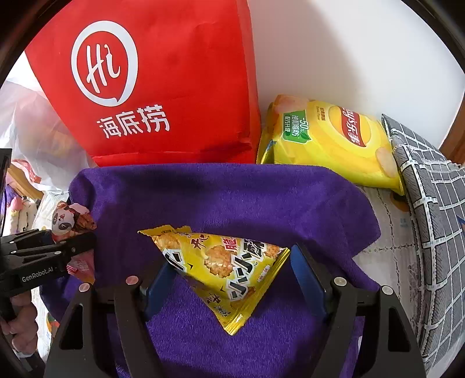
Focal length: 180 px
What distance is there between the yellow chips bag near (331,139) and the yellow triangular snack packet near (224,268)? The straight-line distance between the yellow chips bag near (331,139) and the yellow triangular snack packet near (224,268) is 156 millimeters.
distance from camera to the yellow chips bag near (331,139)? The depth of the yellow chips bag near (331,139) is 156 millimeters.
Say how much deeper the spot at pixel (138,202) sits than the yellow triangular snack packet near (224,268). With the yellow triangular snack packet near (224,268) set to zero depth, the spot at pixel (138,202) sits at 102 millimeters.
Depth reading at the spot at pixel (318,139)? In camera coordinates, the spot at pixel (318,139) has a depth of 156 millimeters.
